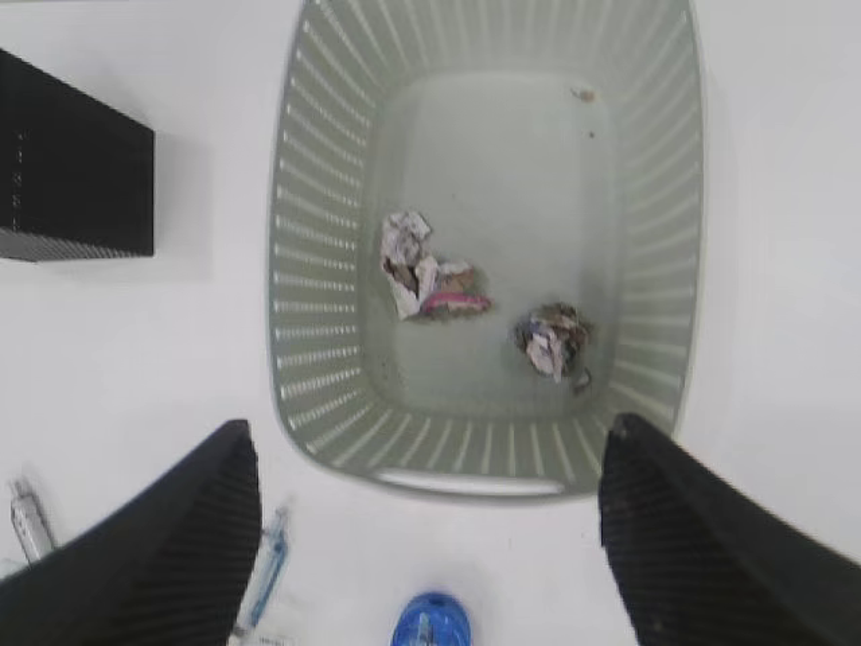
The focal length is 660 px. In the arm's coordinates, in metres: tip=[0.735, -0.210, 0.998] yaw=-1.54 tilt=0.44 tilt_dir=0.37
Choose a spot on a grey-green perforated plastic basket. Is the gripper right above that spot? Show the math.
Grey-green perforated plastic basket: pixel (536, 124)
Going straight down, the gripper lands at: (484, 344)
Error right in the picture: about 0.025 m
Error up in the picture: about 0.108 m
Picture right, in the arm's axes = (cos(yaw), sin(yaw)) = (cos(-1.54), sin(-1.54)) = (0.031, -1.000)
Picture up, in the arm's axes = (-sin(yaw), cos(yaw)) = (1.000, 0.031)
Move = error right * picture right + error up * picture up = 0.025 * (0.031, -1.000) + 0.108 * (1.000, 0.031) = (0.109, -0.022) m
Goal = tip + move = (0.735, -0.210) + (0.109, -0.022) = (0.844, -0.232) m
Distance to move = sqrt(0.109^2 + (-0.022)^2) = 0.111 m
Lined up (within 0.02 m)? 0.111 >= 0.02, so no
